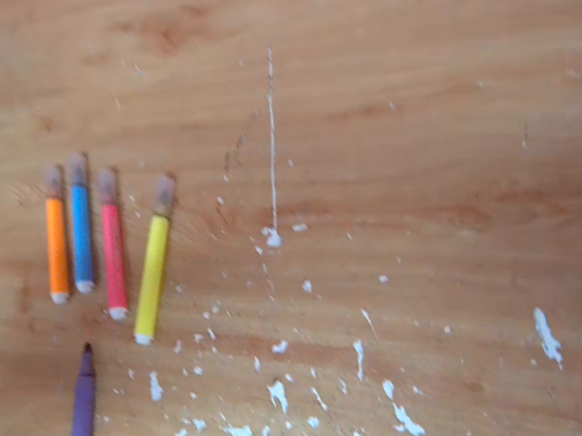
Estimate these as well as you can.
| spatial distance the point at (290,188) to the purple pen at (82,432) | 240 mm |
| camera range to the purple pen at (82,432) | 343 mm |
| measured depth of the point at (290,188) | 386 mm |
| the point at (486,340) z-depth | 320 mm |
